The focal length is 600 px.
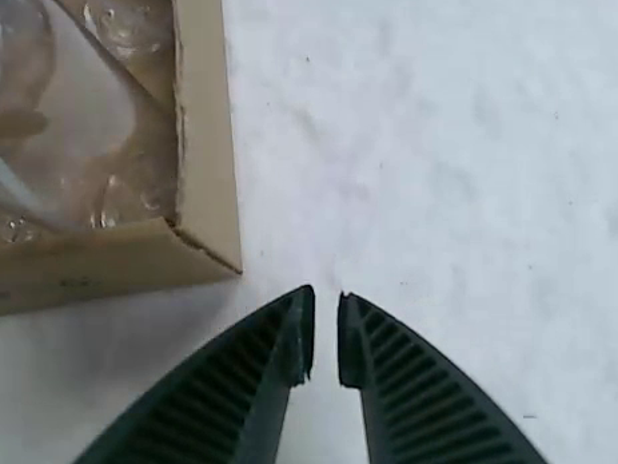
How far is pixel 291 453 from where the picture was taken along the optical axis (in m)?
0.183

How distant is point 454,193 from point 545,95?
0.048 meters

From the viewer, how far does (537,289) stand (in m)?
0.190

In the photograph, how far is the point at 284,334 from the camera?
12.5 cm

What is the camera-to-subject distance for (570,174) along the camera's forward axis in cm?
19.8

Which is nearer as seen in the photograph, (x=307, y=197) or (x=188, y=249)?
(x=188, y=249)

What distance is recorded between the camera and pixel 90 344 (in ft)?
0.692

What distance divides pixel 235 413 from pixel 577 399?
12.3 cm

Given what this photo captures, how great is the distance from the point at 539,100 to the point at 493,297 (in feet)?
0.236

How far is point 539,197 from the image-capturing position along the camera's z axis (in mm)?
198

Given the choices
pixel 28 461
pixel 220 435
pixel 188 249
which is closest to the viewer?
pixel 220 435

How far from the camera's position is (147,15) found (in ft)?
0.799

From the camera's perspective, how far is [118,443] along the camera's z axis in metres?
0.092

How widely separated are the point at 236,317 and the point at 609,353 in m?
0.120

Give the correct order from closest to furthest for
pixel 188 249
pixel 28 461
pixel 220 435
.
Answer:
pixel 220 435 → pixel 188 249 → pixel 28 461

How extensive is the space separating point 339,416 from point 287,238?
0.062m

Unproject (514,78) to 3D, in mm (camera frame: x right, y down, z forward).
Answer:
(73, -55, 211)

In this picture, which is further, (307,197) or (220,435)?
(307,197)

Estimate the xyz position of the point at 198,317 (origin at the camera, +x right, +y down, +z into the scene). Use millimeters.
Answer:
(-37, 29, 207)

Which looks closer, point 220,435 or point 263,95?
point 220,435

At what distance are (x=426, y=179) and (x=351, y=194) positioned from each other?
0.087ft

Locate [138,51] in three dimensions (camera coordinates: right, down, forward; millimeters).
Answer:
(-66, -70, 240)

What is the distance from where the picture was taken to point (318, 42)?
22.9cm
